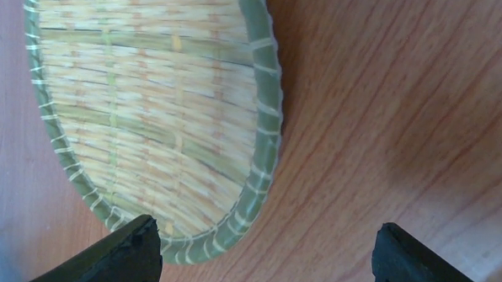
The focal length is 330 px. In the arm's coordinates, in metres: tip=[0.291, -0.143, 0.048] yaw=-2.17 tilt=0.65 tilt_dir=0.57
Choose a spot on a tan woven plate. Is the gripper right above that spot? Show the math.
Tan woven plate: at (152, 49)
Going straight down, the gripper lands at: (328, 184)
Offset right in the picture ≈ -0.086 m
Offset up in the picture ≈ 0.049 m
Picture right, in the arm's axes = (cos(yaw), sin(yaw)) = (cos(-2.17), sin(-2.17)) = (-0.564, -0.826)
Picture up, in the arm's axes = (-sin(yaw), cos(yaw)) = (0.826, -0.564)
Move = offset right · picture right + offset up · picture up = -0.086 · (-0.564, -0.826) + 0.049 · (0.826, -0.564) = (0.089, 0.043) m
Target = tip + move = (0.291, -0.143) + (0.089, 0.043) = (0.380, -0.100) m
Length of the move = √(0.089² + 0.043²) = 0.099 m
Lined up (within 0.02 m)? 0.099 ≥ 0.02, so no
